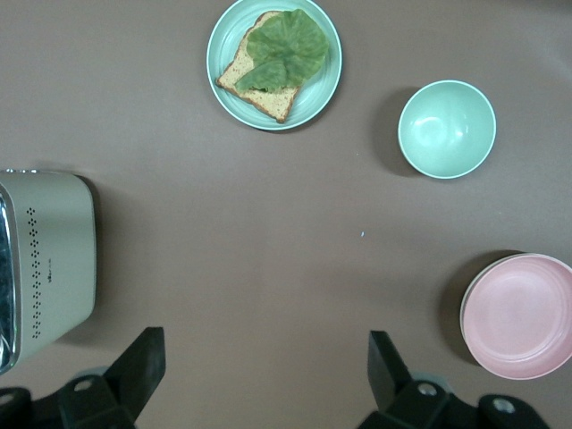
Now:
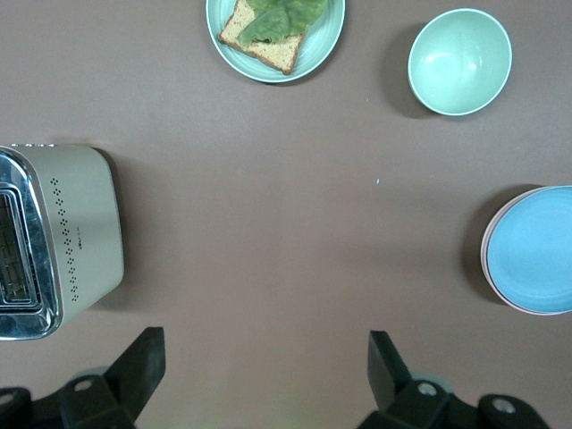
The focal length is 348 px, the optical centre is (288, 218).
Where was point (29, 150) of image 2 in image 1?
[8, 177]
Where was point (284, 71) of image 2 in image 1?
[278, 119]
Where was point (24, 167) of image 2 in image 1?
[0, 195]
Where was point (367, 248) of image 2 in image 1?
[347, 299]
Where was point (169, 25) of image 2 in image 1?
[169, 64]
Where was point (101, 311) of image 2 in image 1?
[64, 347]
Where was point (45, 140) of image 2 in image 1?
[28, 164]
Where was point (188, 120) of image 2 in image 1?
[178, 157]
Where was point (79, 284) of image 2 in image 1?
[42, 320]
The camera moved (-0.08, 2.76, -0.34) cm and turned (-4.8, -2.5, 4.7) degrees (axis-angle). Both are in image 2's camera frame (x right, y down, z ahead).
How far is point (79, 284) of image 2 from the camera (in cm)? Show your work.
Same point in image 1: (42, 320)
Lens distortion: small
Corrected for the turn = (42, 320) rotated by (4.8, 2.5, -4.7) degrees = (77, 305)
Parallax in y = 305 - 284 = 21 px
Pixels from centre = 305 - 218 = 87 px
Depth = (focal length * move down - pixels from centre * move ahead) / parallax = (348 * 2.76 - 87 * (-0.34)) / 21 = (960.48 - (-29.58)) / 21 = 990.06 / 21 = 47.1 cm
